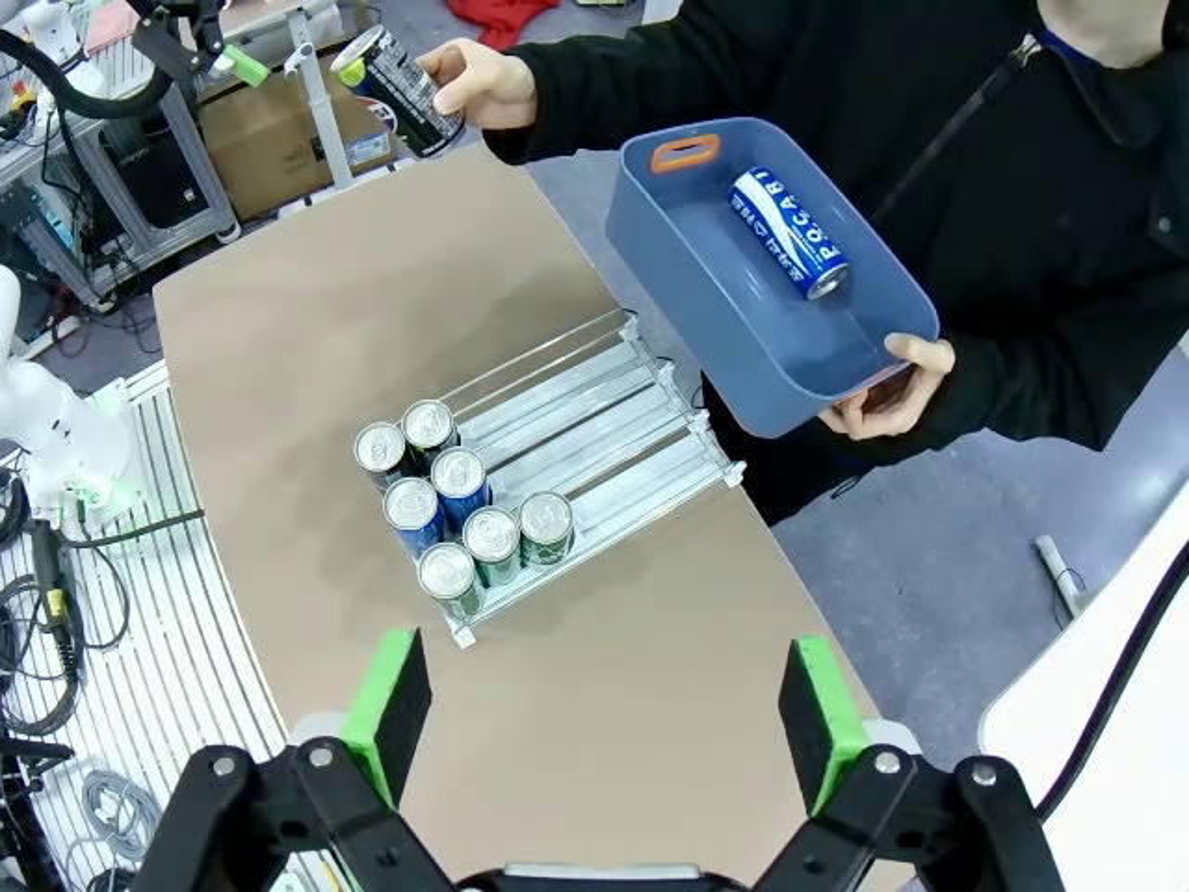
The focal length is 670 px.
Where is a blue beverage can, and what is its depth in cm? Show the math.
Pixel: (459, 478)
Edge pixels: (448, 448), (471, 511)
Size in pixels = √((471 - 448)² + (511 - 448)²) = 67 px
Actual size ≈ 6.4 cm
Distance = focal length × actual size / size in pixels = 670 × 6.4 / 67 = 64.0 cm
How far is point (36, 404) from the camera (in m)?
0.652
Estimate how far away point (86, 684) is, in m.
0.745
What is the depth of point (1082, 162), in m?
0.421
